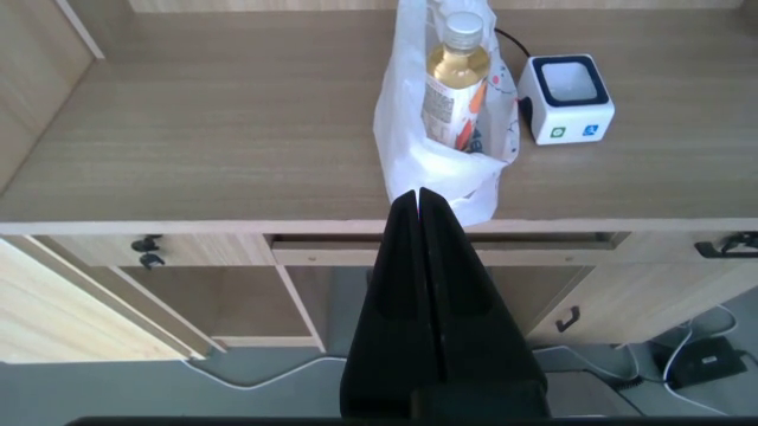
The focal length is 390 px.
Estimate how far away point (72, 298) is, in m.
0.71
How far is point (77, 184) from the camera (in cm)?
52.6
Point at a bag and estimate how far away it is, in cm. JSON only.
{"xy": [422, 163], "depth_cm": 38.4}
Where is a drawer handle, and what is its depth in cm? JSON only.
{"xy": [561, 326], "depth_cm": 84.4}
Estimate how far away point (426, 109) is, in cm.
47.6
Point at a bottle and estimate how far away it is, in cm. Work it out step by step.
Position in the image: (458, 58)
Edge pixels: (427, 76), (486, 84)
Span in pixels = sqrt((486 - 427)^2 + (84 - 76)^2) = 60 px
Physical span: about 6.7 cm
Distance = focal length * physical span / span in pixels = 390 * 6.7 / 60 = 43.5 cm
